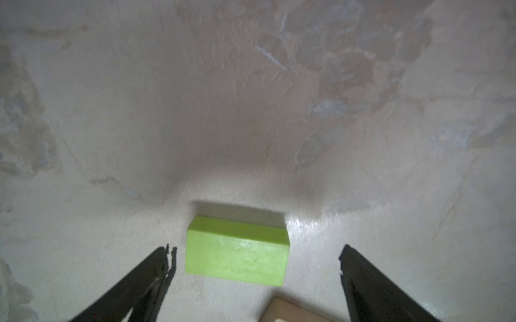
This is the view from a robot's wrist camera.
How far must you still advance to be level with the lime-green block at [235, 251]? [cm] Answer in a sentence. Counting only the direction the gripper points, the lime-green block at [235, 251] is ahead of the jaw tips by 1 cm.
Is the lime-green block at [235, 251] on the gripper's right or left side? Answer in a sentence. Relative to my fingers, the lime-green block at [235, 251] is on my left.
